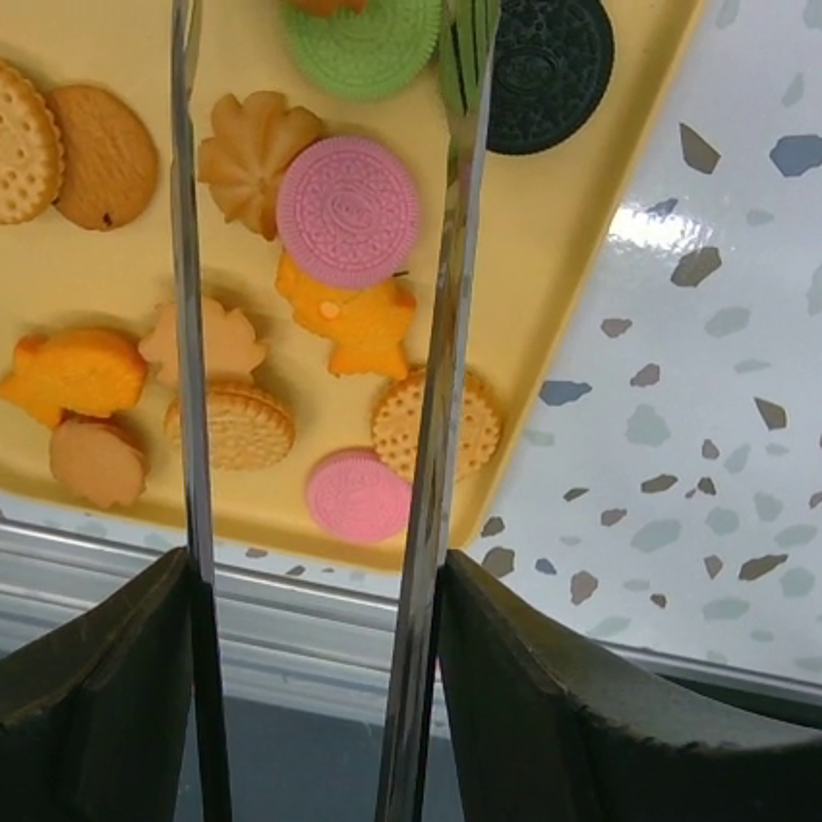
Input: If a spotlight sweeping sideways lit the orange cookie located at (x=109, y=184) first and then the black round located at (x=552, y=43), which way was it moving, left or right?
(A) left
(B) right
Output: B
Input: If a crop mistakenly cut the black round located at (x=552, y=43) out of the photo, which half was kept, right or left?
(A) left
(B) right
Output: A
Input: Suppose the orange cookie located at (x=109, y=184) and a cup placed at the exact middle of the image trade positions. Which way does the orange cookie located at (x=109, y=184) travel, right or left?
(A) left
(B) right
Output: B
